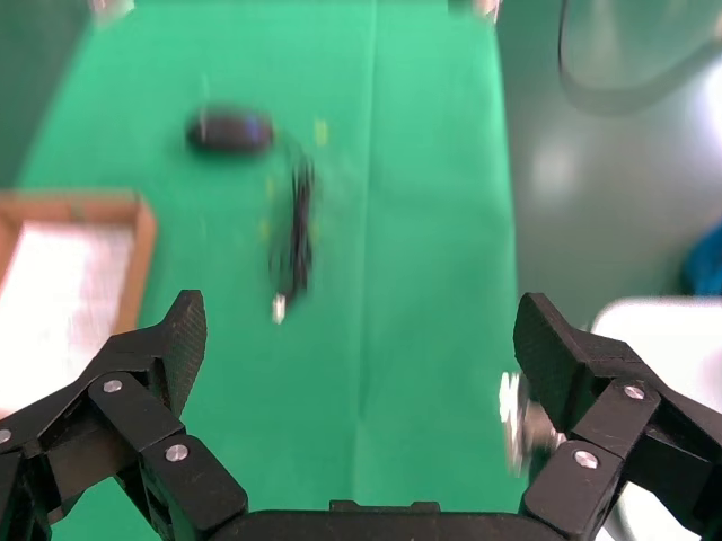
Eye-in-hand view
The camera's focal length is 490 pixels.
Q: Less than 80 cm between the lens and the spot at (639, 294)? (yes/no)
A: yes
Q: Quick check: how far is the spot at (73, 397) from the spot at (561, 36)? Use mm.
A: 728
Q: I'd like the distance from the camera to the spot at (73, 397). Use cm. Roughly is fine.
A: 10
